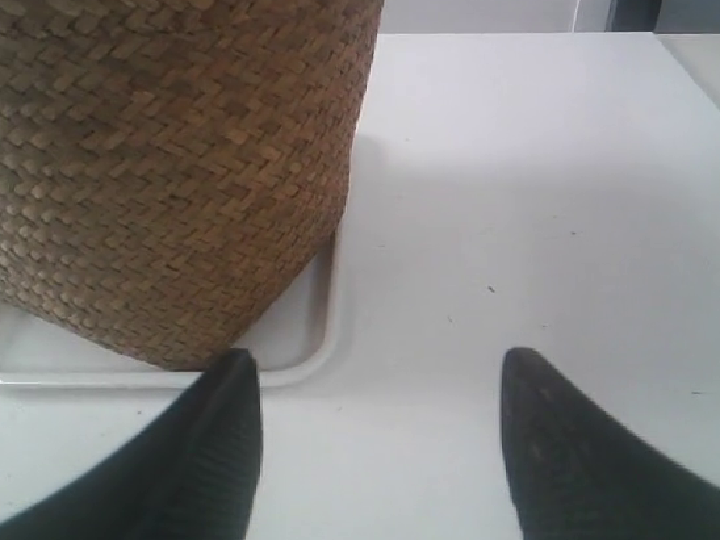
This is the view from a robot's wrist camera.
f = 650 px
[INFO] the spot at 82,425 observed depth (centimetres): 31.6
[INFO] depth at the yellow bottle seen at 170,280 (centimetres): Not in frame
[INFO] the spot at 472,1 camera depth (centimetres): 109.3
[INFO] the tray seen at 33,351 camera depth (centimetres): 35.1
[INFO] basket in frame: Yep
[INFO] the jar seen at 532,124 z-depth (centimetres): Not in this picture
